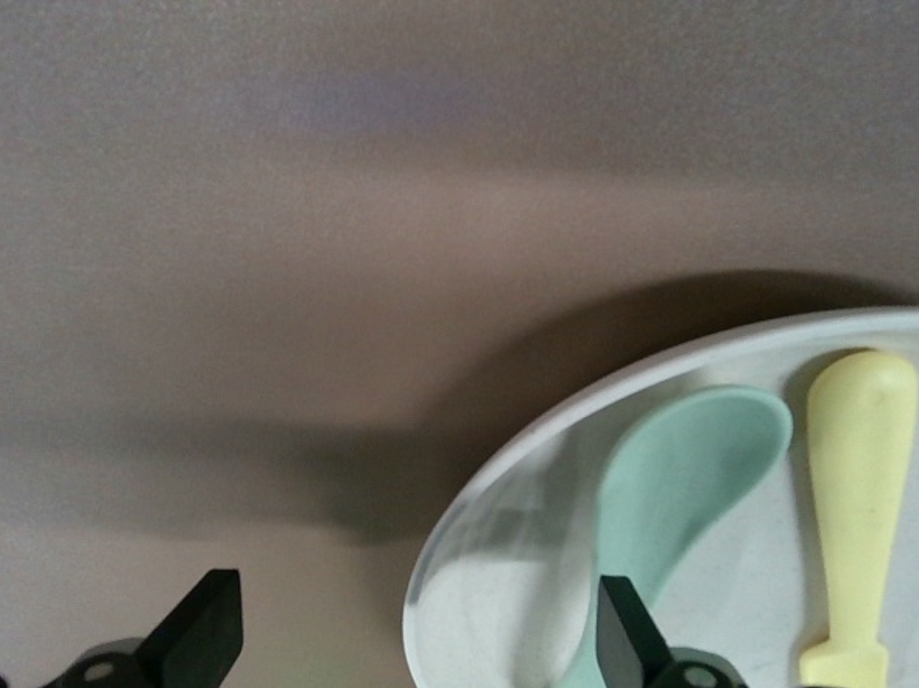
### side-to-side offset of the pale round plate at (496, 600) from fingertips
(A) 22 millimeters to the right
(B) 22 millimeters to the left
(A) 22 millimeters to the right

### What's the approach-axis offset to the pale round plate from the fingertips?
14 millimeters

